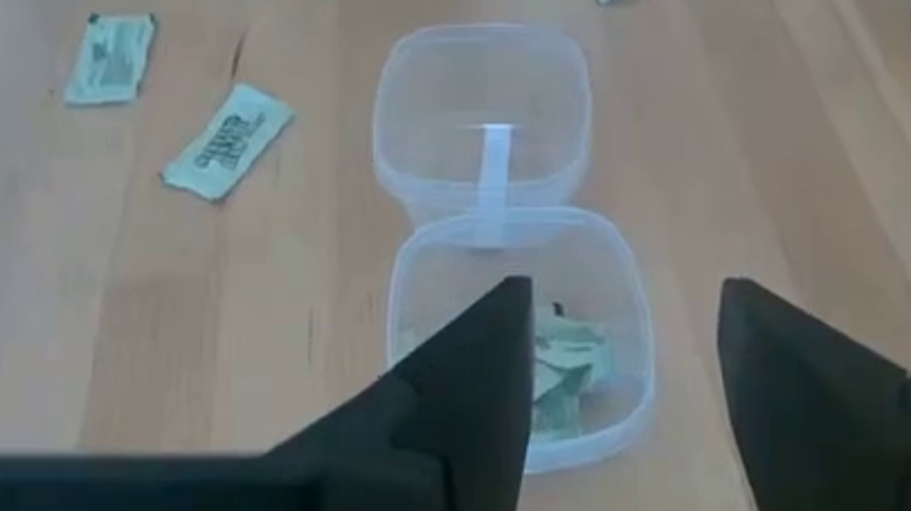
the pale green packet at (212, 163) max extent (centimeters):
6.2
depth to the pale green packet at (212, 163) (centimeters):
33.9
